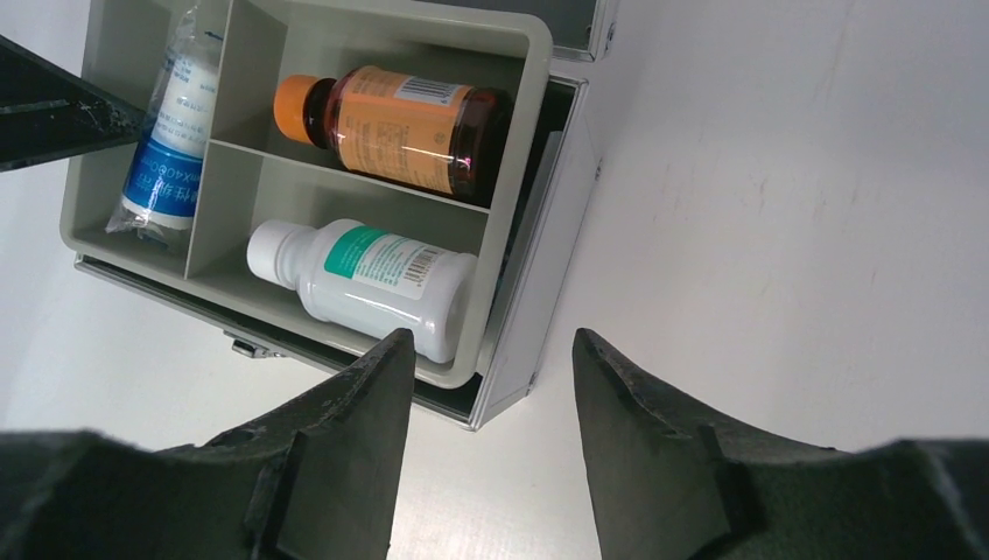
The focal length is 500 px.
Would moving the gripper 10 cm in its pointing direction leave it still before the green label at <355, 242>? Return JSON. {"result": false}
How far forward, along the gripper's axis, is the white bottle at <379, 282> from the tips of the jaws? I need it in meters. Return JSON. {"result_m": 0.040}
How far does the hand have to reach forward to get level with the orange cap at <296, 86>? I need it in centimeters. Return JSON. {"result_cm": 11.5}
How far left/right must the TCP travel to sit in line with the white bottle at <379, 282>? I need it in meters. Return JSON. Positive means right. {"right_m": -0.044}
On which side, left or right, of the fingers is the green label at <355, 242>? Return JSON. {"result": "left"}
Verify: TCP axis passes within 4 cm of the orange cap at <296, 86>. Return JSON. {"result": false}
